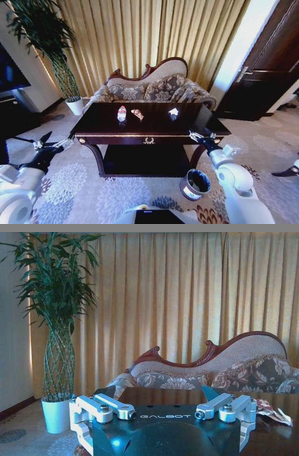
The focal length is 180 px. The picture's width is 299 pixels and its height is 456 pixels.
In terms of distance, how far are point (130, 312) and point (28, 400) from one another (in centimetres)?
187.4

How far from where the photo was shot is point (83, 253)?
2401 millimetres

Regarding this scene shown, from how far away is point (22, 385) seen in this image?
8.029 ft

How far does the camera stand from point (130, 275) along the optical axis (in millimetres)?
2462

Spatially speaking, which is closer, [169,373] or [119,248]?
[169,373]

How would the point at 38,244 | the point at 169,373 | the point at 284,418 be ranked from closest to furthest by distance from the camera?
the point at 284,418
the point at 169,373
the point at 38,244

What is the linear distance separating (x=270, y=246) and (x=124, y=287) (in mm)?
1969

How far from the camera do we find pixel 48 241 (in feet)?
5.564

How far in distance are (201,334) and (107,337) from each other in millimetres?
1266

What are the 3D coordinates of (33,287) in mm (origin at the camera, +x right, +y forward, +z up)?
(-1098, 1712, 556)

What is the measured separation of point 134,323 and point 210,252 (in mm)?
1366

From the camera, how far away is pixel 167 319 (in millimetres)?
2480

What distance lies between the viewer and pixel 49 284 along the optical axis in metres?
1.705

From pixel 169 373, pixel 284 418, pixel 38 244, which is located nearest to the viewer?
pixel 284 418

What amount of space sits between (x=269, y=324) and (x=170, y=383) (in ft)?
5.558

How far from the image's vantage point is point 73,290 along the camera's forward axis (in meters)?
1.671

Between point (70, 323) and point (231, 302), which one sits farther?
point (231, 302)

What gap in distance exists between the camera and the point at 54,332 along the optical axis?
1846 millimetres

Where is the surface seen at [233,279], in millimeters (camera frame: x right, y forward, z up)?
(1096, 2403, 883)

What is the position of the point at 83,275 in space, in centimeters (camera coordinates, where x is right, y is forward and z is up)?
(-90.4, 247.5, 95.9)

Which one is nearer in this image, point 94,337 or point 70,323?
point 70,323

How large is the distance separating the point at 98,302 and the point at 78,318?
0.368 m

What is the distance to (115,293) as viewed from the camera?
98.09 inches
